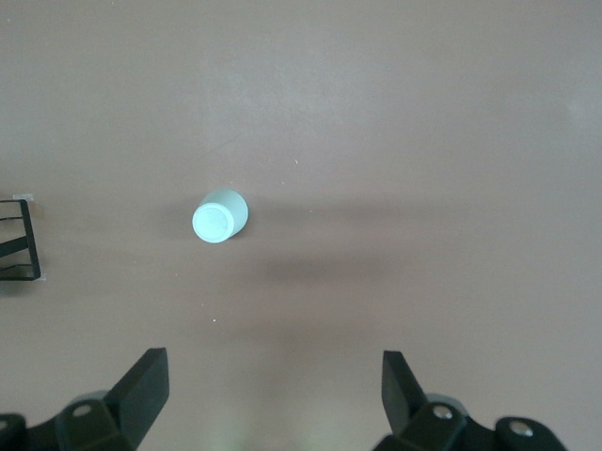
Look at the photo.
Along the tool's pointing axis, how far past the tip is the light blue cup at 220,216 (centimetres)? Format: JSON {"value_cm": 32.9}
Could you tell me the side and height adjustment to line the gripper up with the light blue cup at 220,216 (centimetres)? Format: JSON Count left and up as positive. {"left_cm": 9.6, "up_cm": 3.6}
